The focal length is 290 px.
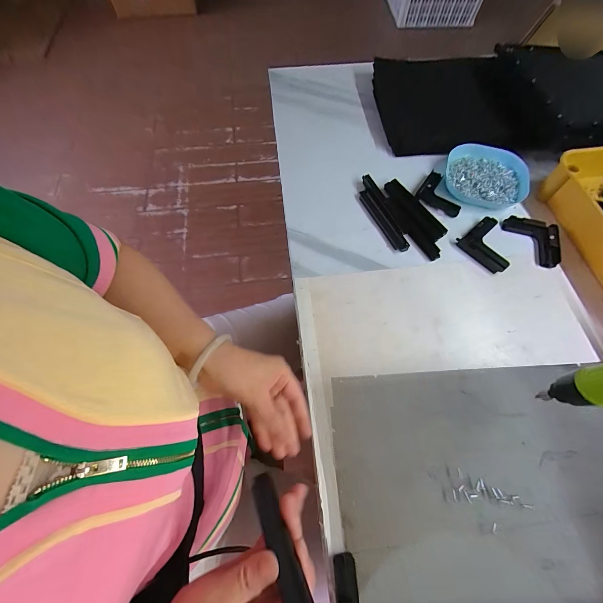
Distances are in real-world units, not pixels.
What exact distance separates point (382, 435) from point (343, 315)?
6.11 inches

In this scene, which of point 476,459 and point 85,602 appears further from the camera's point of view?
point 476,459

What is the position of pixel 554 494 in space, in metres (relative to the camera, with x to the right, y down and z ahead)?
(0.277, 0.212, 0.315)

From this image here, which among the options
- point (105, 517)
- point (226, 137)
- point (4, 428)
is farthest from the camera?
point (226, 137)

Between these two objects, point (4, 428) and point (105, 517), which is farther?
point (105, 517)

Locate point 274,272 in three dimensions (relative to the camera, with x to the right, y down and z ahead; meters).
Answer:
(-0.123, -0.130, 1.303)

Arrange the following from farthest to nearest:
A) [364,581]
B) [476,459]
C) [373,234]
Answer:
[373,234]
[476,459]
[364,581]

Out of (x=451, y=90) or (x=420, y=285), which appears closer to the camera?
(x=420, y=285)

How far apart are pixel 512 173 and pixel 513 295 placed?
24.6 cm

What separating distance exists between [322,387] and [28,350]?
275 millimetres

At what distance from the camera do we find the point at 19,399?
16.7cm

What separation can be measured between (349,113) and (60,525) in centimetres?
71.6

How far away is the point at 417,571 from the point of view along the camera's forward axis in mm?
283

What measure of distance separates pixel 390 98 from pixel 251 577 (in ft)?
2.54

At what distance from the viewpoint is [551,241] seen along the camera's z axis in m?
0.44

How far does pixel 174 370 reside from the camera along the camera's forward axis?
0.868 ft

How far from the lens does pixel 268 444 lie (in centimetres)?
32.5

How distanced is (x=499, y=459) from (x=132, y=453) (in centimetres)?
37.2

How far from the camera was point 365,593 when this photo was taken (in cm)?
27.6

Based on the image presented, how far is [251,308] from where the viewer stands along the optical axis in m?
0.64

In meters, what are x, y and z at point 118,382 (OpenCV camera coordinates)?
(-0.135, 0.060, 0.212)

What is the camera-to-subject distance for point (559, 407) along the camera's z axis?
341 millimetres

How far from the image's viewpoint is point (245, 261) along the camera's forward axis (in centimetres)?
129.2
